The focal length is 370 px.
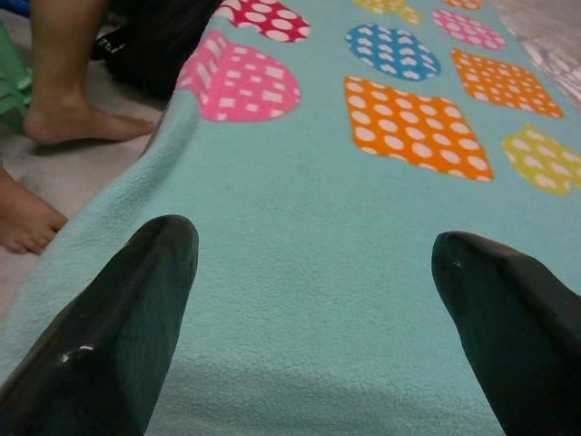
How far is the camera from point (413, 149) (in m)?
0.334

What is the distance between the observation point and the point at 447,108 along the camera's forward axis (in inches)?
15.96

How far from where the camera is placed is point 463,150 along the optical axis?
0.354 meters

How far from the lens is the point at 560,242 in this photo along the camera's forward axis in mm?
296

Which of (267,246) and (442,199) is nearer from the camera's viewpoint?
(267,246)

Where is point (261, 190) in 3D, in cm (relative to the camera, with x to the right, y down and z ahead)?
(-2.3, -1.9, 25.2)

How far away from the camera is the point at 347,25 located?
49.2 centimetres

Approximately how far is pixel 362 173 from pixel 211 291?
0.155 meters

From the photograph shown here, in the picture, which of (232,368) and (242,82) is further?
(242,82)

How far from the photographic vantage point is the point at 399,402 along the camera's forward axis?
18.6 centimetres

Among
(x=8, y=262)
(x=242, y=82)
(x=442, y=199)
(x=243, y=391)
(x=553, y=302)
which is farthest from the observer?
(x=8, y=262)

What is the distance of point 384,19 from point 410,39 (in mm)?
58

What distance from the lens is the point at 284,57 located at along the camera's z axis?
1.281 ft

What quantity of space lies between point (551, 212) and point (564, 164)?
9.9cm

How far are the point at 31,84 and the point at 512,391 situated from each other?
91.2 cm

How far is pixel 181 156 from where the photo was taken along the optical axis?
25.4cm

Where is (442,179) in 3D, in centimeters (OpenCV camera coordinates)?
(12.5, -3.2, 31.4)

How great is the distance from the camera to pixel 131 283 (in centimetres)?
6.5

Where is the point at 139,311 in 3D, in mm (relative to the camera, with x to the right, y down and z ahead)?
(-27, 16, 64)

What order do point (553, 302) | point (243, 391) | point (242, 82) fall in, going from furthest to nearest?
point (242, 82) > point (243, 391) > point (553, 302)

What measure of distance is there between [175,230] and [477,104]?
0.443 metres

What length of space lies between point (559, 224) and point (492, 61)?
1.115 feet

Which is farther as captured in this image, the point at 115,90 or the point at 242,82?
the point at 115,90
